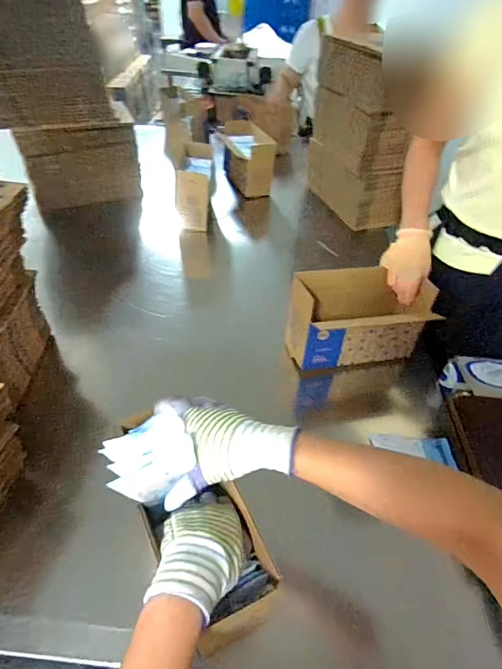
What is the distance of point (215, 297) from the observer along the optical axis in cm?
115.2

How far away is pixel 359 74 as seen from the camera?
104.4cm

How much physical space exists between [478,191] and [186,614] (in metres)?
0.751

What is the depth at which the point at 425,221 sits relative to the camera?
79.7 cm

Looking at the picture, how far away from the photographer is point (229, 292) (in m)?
1.127

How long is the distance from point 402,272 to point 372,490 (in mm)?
487

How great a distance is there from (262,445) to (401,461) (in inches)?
5.27

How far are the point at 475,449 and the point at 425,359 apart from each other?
0.220 meters

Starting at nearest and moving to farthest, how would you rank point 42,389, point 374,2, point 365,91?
point 42,389 → point 365,91 → point 374,2

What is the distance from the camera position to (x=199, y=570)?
1.108ft

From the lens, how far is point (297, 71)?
168.9 cm

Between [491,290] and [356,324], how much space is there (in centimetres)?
26.7

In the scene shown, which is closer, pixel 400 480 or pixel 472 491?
pixel 472 491

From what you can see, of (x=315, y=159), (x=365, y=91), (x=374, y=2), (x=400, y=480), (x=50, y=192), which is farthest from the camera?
(x=374, y=2)

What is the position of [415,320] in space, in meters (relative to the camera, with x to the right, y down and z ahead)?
(0.314, -0.027, 0.743)

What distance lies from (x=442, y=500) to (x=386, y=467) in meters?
0.054

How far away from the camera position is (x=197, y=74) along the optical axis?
2.016 m

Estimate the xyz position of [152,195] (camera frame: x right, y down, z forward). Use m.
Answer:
(-0.373, -0.523, 1.460)

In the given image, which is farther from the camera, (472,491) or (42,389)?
(42,389)

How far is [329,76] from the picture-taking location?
1.139 m

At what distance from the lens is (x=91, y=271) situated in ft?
4.400

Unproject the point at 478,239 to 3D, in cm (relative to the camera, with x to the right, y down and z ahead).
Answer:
(41.5, -17.4, 70.9)

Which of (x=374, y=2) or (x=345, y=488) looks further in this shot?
(x=374, y=2)
